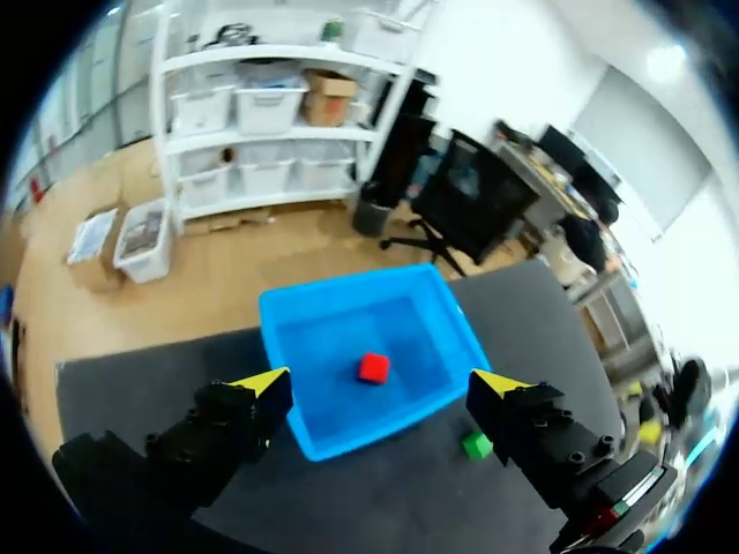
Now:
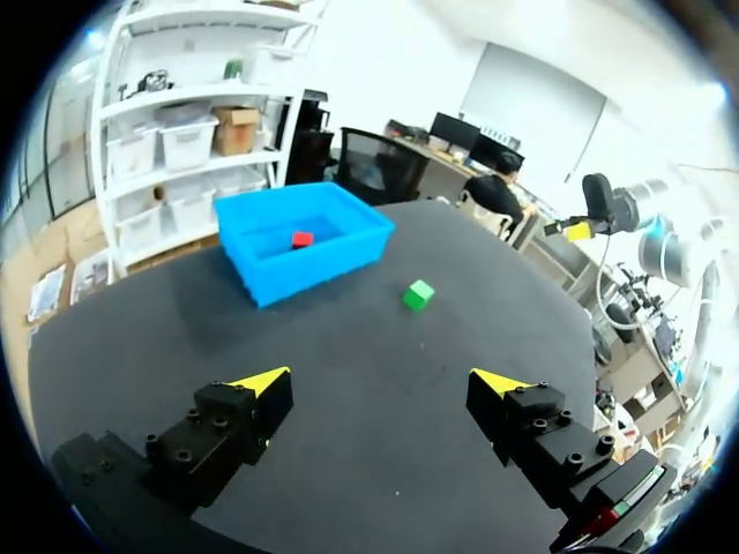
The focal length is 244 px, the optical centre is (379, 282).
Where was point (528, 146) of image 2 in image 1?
[627, 190]
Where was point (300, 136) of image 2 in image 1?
[401, 119]
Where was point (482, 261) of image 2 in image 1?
[557, 371]
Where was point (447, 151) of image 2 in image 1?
[548, 168]
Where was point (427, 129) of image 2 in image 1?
[533, 139]
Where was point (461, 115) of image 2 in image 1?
[570, 134]
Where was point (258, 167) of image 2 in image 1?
[347, 142]
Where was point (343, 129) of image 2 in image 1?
[453, 132]
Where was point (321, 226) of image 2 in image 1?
[405, 315]
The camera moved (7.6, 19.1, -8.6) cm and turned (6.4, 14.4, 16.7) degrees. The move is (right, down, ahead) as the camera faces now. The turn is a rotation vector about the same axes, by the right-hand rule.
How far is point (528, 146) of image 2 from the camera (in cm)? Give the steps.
In image 1: (627, 190)
Lens distortion: too large to triangulate
Depth: about 224.3 cm
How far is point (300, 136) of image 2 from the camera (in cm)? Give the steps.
In image 1: (401, 119)
Lens distortion: too large to triangulate
Depth: about 133.2 cm
